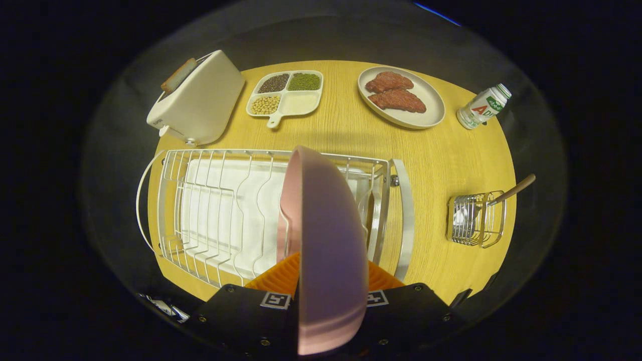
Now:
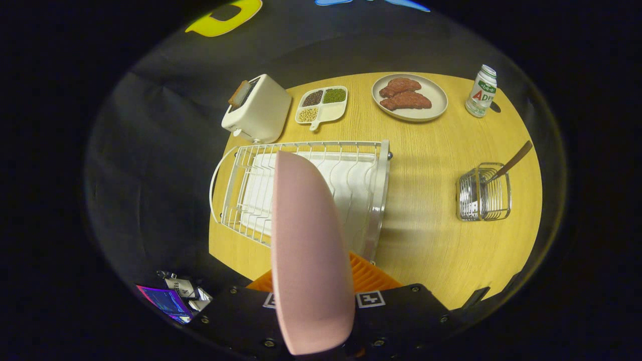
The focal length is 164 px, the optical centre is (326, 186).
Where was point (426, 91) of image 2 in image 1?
[419, 92]
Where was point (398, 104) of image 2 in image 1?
[390, 103]
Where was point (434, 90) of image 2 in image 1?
[428, 93]
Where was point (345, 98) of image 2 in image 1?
[319, 86]
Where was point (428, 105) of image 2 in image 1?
[423, 109]
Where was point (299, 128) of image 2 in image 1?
[251, 122]
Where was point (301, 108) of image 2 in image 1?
[256, 95]
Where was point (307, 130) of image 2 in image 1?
[263, 126]
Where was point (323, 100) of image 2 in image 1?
[288, 86]
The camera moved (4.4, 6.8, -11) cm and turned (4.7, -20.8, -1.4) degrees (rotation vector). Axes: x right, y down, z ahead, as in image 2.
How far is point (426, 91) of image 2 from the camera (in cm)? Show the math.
Match in image 1: (419, 92)
Lens distortion: too large to triangulate
Depth by eye ≈ 31.5 cm
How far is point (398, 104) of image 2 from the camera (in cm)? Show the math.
Match in image 1: (390, 103)
Lens distortion: too large to triangulate
Depth by eye ≈ 33.0 cm
